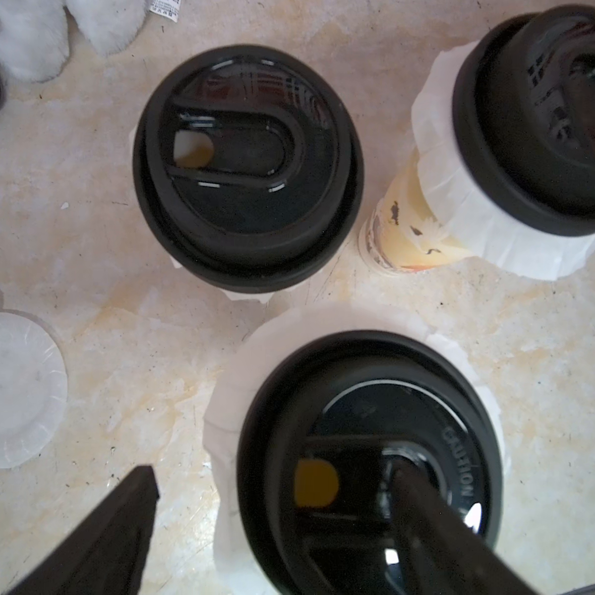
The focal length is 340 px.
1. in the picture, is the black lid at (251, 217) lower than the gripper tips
no
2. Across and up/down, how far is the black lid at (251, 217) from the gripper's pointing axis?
left 7 mm / up 58 mm
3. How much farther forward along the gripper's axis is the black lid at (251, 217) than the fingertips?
50 mm
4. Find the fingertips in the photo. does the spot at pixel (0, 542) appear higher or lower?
lower
